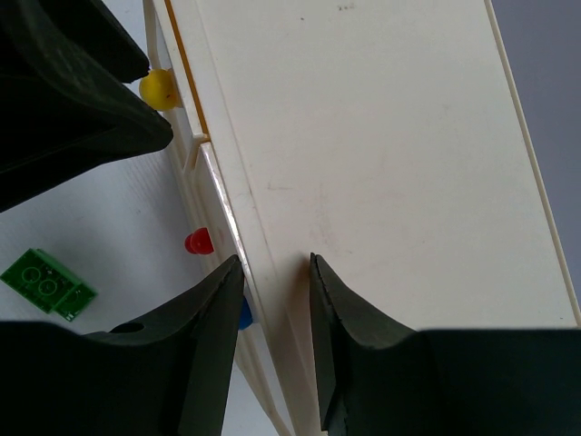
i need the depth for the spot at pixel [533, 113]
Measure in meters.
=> 0.508 m
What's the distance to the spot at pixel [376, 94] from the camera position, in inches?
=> 6.2 in
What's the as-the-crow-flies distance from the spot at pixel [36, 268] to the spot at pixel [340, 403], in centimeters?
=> 31.6 cm
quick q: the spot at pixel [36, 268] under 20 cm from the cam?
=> Nope
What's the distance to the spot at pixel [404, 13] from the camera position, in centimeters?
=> 16.5 cm
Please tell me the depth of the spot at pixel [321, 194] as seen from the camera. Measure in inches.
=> 5.8 in
